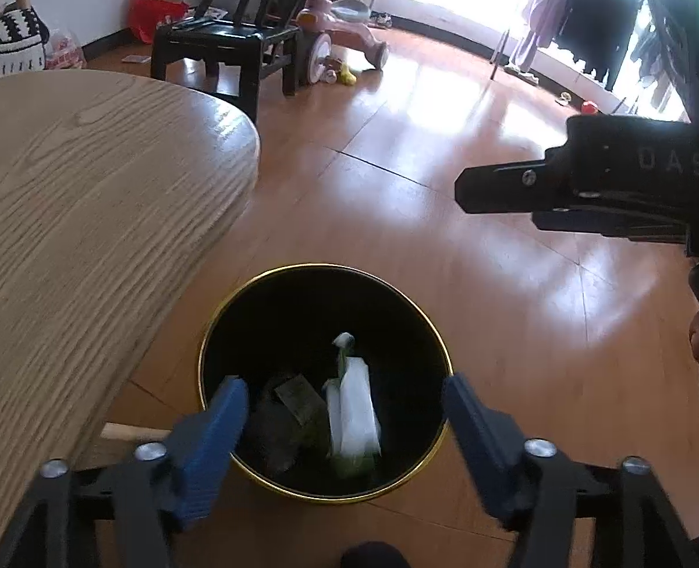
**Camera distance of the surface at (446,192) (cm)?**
Around 99.3 centimetres.

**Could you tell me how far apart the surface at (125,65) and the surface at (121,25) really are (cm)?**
Estimated: 47.8 centimetres.

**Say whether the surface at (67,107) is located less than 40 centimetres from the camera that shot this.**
Yes

